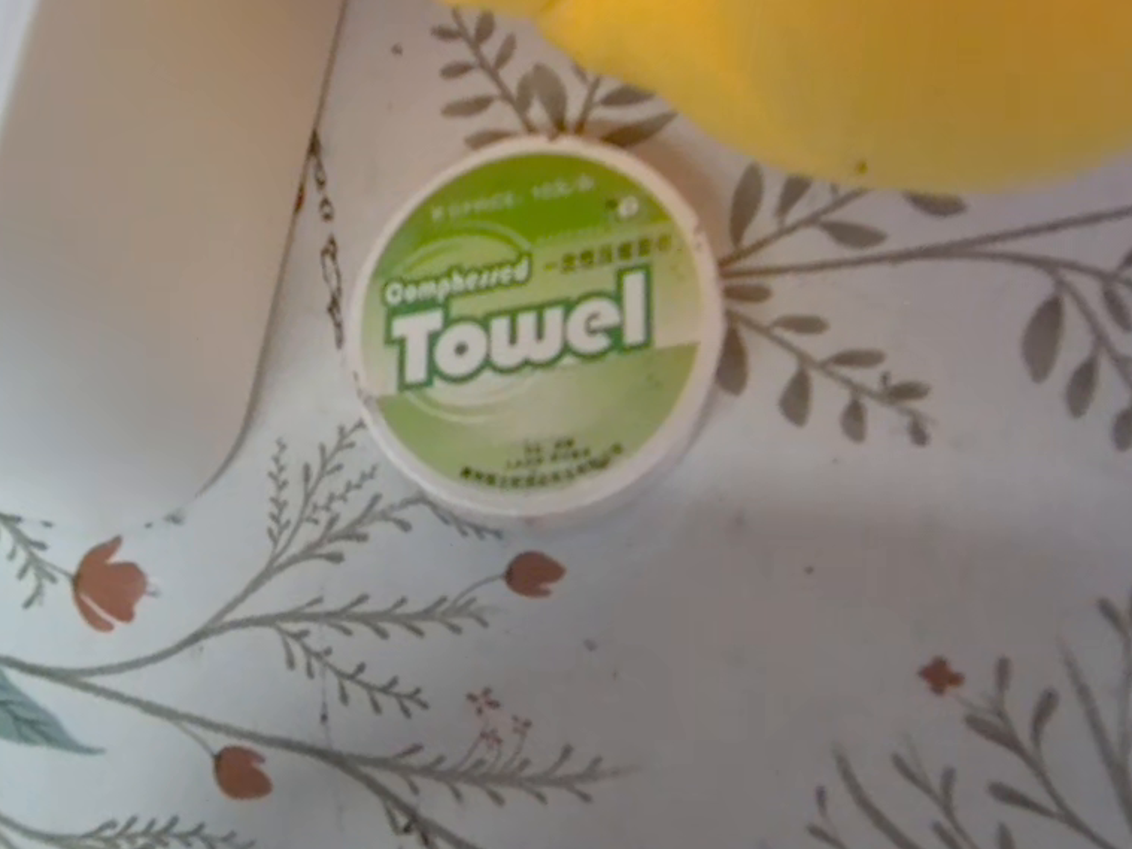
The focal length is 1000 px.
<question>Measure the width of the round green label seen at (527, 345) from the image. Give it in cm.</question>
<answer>about 4.1 centimeters</answer>
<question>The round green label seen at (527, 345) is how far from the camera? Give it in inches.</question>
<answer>about 4.8 inches</answer>
